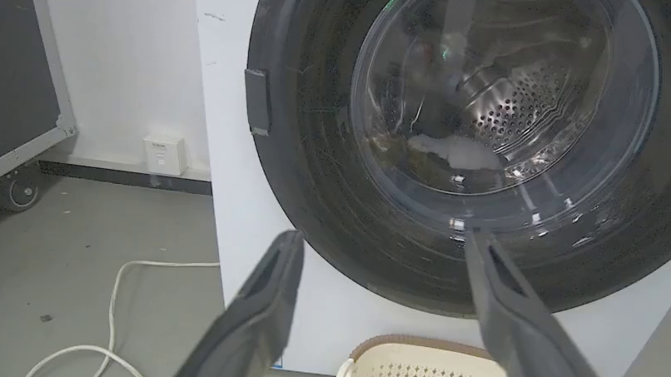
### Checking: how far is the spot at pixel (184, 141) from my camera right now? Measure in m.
About 1.133m from the camera.

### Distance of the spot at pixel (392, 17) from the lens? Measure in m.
0.398m.

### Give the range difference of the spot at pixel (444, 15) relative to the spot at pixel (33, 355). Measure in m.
That's about -0.304m.

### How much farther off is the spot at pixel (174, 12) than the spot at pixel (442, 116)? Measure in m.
I'd say 0.526m.

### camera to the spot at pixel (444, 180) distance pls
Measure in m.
Roughly 0.483m.

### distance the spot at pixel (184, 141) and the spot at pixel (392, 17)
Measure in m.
My estimate is 0.862m.

